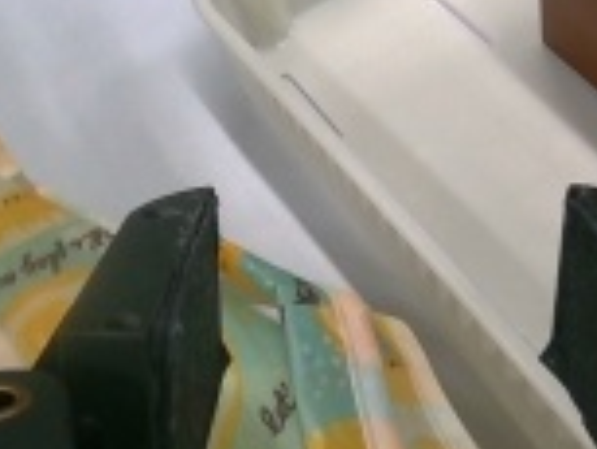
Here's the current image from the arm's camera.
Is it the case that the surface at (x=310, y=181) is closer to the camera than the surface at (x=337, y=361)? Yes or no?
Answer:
No
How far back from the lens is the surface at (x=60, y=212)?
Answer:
~19.1 centimetres
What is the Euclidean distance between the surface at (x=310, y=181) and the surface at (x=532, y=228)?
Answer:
~6.5 centimetres
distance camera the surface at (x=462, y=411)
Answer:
~19.4 centimetres
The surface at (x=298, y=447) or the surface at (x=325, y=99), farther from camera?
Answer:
The surface at (x=325, y=99)
